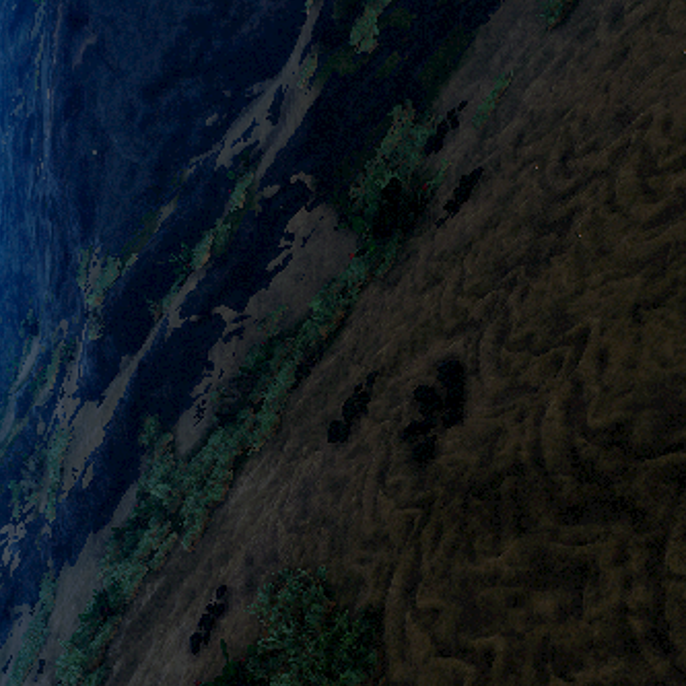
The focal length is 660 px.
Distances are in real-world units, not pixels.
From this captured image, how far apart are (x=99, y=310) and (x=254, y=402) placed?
344 inches

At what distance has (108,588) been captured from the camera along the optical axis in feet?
38.8

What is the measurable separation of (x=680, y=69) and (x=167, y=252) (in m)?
13.9

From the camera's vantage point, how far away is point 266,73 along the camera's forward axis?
18.0 m

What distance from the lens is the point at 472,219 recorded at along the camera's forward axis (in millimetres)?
6947

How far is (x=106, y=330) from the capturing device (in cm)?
1812

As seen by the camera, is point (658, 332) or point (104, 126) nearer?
point (658, 332)

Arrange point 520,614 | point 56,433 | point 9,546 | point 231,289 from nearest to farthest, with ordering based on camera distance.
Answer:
1. point 520,614
2. point 231,289
3. point 56,433
4. point 9,546

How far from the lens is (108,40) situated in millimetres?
20791

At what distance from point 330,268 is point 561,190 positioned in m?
6.11

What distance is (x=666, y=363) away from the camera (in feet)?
10.3

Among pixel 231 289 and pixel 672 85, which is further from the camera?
pixel 231 289

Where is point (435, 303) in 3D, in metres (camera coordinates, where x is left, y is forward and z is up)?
(-0.89, 6.38, 0.32)

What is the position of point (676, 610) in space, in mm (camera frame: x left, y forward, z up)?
(-1216, 2190, -972)

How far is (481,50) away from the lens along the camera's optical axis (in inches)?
422

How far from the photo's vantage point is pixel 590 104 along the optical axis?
607 cm

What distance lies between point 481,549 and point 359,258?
6828mm

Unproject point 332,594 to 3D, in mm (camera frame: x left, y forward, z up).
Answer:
(76, 4540, -1831)

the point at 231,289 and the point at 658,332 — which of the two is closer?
the point at 658,332

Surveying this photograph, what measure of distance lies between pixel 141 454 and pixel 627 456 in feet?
45.1

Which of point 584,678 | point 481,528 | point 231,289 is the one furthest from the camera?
point 231,289

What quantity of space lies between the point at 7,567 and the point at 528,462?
22213 mm

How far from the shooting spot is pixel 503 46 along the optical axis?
33.0 feet
